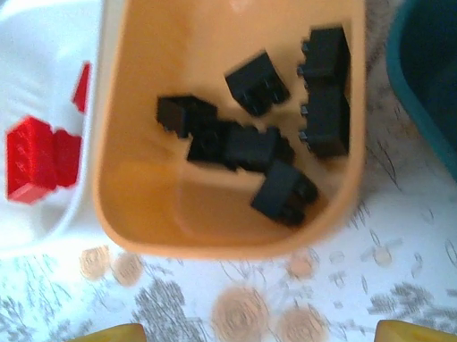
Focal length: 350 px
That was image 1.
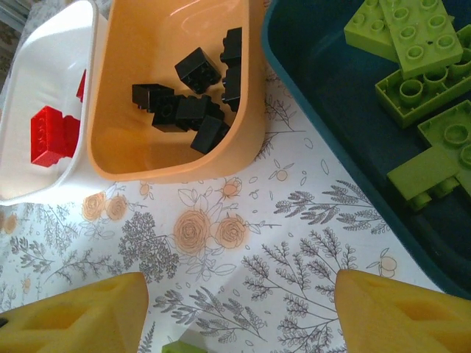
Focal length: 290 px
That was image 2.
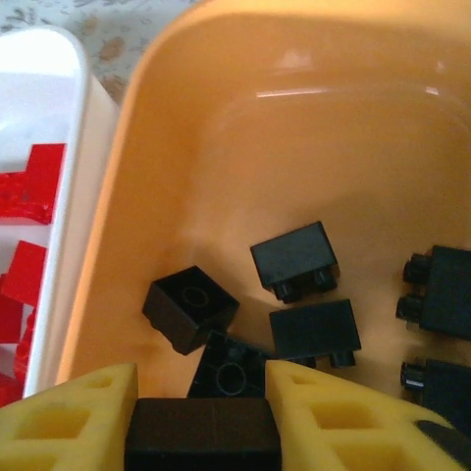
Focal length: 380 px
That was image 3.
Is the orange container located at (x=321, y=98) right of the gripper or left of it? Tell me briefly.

Right, no doubt.

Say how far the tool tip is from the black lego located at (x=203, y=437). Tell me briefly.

About 0.020 m straight-line.

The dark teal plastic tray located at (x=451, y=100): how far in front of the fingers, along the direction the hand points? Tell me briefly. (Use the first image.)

0.131 m forward.

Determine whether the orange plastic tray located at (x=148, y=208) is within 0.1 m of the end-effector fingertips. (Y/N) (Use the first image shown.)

N.

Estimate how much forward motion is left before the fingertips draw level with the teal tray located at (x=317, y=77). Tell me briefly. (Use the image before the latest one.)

I'd say 0.184 m.

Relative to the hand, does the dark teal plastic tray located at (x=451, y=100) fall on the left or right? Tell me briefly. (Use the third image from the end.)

Right, no doubt.

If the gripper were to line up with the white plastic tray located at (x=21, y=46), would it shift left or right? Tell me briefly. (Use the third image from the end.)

Left, judging by the image.

